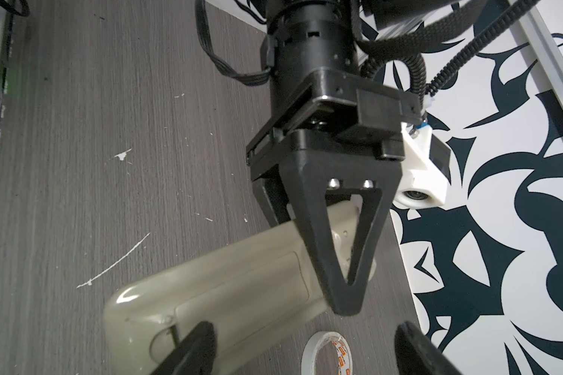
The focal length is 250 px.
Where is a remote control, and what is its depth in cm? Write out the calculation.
Pixel: (213, 293)
Edge pixels: (190, 261), (233, 370)
Size in the image = √((233 - 190)² + (370 - 261)²) = 117 px
Real size ≈ 4.6 cm
Depth = focal length × real size / size in the image = 250 × 4.6 / 117 = 9.8 cm
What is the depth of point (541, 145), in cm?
51.1
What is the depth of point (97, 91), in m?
0.320
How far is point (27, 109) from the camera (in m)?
0.271
